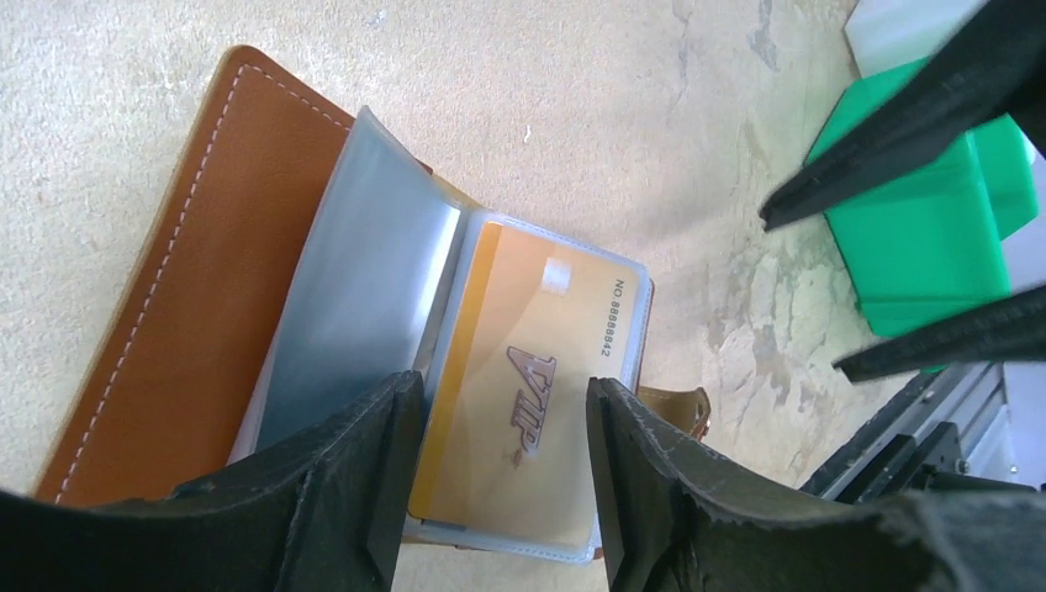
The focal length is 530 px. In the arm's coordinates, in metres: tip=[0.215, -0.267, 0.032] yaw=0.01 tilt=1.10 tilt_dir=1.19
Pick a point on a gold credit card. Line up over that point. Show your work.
Gold credit card: at (543, 358)
Where the gripper would land: (497, 386)
Error right in the image ≈ 0.014 m
Error up in the image ≈ 0.008 m
Image right, in the arm's axes = (cos(yaw), sin(yaw)) = (cos(0.01), sin(0.01)) = (1.000, 0.010)
Image up, in the arm's axes = (-sin(yaw), cos(yaw)) = (-0.010, 1.000)
Move = error right × image right + error up × image up = 0.014 × (1.000, 0.010) + 0.008 × (-0.010, 1.000) = (0.014, 0.008) m
Goal = tip + move = (0.215, -0.267) + (0.014, 0.008) = (0.229, -0.259) m
Length of the move = √(0.014² + 0.008²) = 0.016 m
Lined up before the move (within 0.02 m)? 0.016 < 0.02, so yes
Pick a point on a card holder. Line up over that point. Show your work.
Card holder: at (160, 308)
Where the gripper would land: (497, 386)
Error right in the image ≈ -0.080 m
Error up in the image ≈ 0.017 m
Image right, in the arm's axes = (cos(yaw), sin(yaw)) = (cos(0.01), sin(0.01)) = (1.000, 0.010)
Image up, in the arm's axes = (-sin(yaw), cos(yaw)) = (-0.010, 1.000)
Move = error right × image right + error up × image up = -0.080 × (1.000, 0.010) + 0.017 × (-0.010, 1.000) = (-0.080, 0.016) m
Goal = tip + move = (0.215, -0.267) + (-0.080, 0.016) = (0.135, -0.251) m
Length of the move = √((-0.080)² + 0.016²) = 0.082 m
Lined up before the move (within 0.02 m)? 0.082 ≥ 0.02, so no
